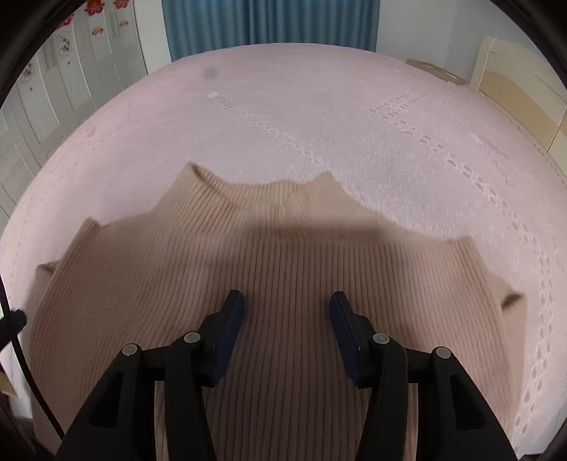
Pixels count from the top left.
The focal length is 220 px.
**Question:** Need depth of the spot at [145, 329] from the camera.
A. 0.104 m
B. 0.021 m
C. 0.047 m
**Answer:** A

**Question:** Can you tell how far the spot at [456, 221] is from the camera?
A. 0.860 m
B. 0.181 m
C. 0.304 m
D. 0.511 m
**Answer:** B

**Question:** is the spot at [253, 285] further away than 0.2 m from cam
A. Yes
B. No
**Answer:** B

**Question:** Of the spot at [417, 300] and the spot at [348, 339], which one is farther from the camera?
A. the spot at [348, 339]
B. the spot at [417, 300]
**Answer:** B

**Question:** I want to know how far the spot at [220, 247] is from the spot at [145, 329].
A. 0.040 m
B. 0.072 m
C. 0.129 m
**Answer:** B

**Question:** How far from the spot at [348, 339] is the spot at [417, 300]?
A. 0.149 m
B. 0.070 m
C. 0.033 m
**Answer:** B

